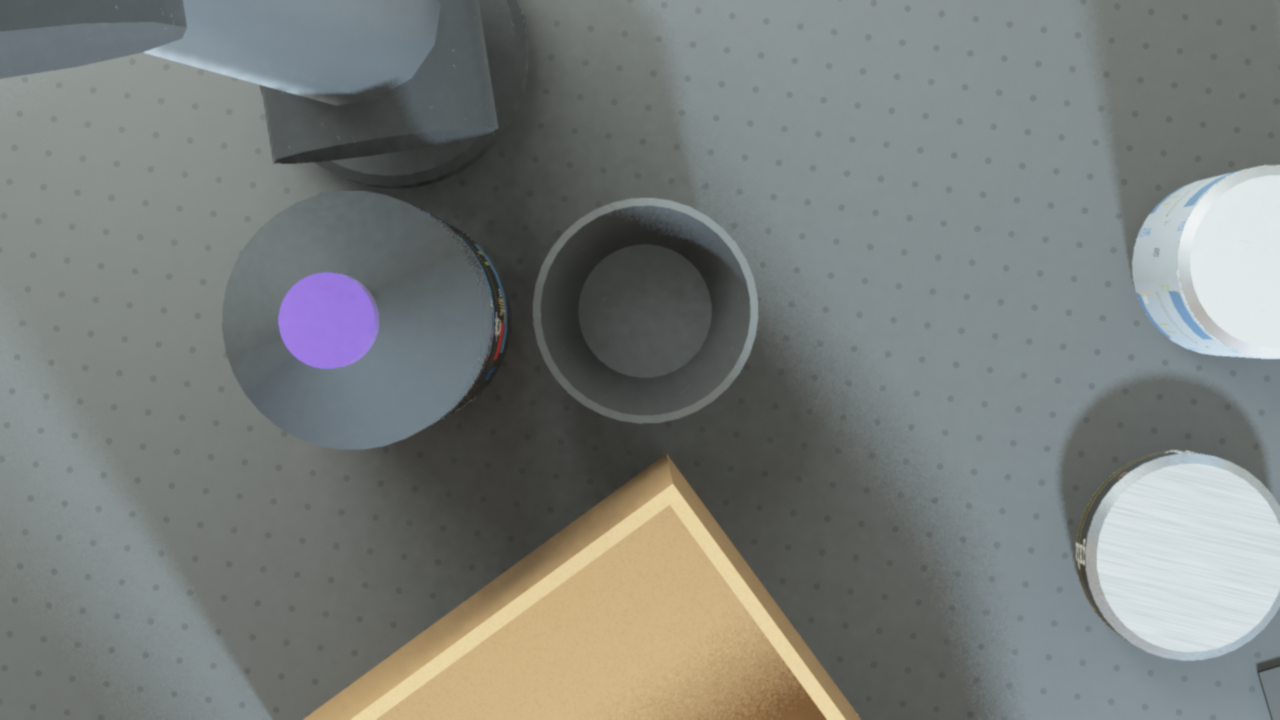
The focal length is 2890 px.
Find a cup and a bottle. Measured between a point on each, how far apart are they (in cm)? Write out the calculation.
Cup: pixel (645, 310), depth ≈ 120.6 cm
Bottle: pixel (363, 320), depth ≈ 89.9 cm
Offset in the image plane ≈ 8.9 cm
Depth offset = 120.6 - 89.9 = 30.7 cm
Distance = √(offset in the image plane² + depth offset²) = √(8.9² + 30.7²) = 32.0 cm
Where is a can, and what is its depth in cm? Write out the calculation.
Position in the image: (1181, 554)
Opposite edges: (1178, 450), (1178, 659)
Apparent span = 659 - 450 = 209 px
Real span ≈ 8.5 cm
Depth = focal length × real span / apparent span = 2890 × 8.5 / 209 = 117.5 cm
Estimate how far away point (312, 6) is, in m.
0.85
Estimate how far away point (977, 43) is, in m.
1.21
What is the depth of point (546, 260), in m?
1.13
